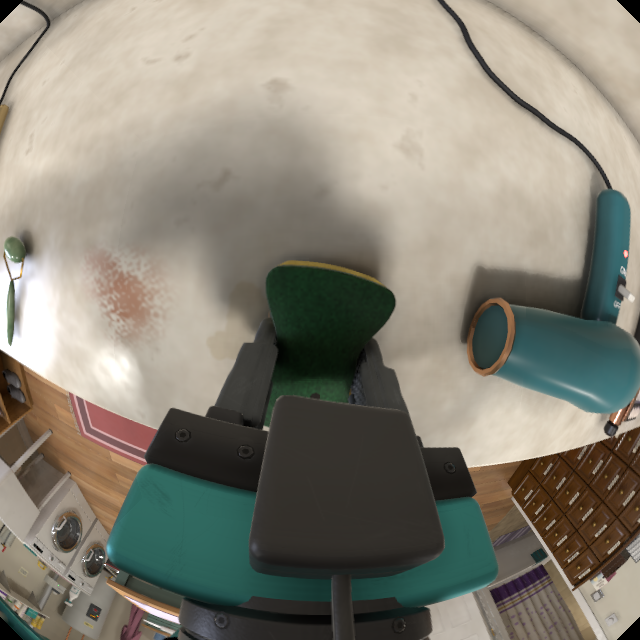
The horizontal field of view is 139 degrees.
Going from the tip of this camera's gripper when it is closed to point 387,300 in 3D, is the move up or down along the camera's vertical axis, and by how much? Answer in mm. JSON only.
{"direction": "up", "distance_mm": 26}

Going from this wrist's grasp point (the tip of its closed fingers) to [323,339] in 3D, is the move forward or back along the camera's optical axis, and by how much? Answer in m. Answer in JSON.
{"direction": "back", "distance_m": 0.028}

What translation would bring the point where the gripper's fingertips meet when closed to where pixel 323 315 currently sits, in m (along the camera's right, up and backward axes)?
(0.004, 0.019, 0.031)

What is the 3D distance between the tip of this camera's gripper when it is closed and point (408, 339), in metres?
0.06

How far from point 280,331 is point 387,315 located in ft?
0.18

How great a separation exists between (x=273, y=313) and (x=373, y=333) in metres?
0.05

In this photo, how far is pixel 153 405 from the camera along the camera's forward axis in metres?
0.17

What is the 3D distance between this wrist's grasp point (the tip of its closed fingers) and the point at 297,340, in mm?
29

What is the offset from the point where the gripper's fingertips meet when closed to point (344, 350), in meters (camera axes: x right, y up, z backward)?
(0.014, 0.001, 0.025)

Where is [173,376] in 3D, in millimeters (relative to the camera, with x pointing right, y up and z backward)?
(-107, -41, -168)

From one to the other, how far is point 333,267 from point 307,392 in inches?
2.68

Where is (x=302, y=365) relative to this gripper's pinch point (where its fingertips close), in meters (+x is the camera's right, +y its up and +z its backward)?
(-0.007, -0.007, 0.024)

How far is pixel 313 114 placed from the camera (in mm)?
127

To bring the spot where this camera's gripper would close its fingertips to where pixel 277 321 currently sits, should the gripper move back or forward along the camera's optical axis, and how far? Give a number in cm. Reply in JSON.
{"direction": "back", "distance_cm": 2.7}

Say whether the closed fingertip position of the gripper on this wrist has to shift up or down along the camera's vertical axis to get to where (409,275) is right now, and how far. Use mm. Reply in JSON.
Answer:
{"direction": "up", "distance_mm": 44}

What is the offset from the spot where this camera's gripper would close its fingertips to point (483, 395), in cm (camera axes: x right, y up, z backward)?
(13.8, -4.7, -2.6)

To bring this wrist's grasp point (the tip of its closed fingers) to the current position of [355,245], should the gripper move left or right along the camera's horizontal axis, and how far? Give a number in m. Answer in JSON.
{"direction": "right", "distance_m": 0.023}

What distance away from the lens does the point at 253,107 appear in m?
0.12

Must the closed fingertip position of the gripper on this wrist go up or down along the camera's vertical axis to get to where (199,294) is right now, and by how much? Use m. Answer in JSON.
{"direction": "up", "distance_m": 0.033}

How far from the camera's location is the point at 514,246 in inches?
5.99
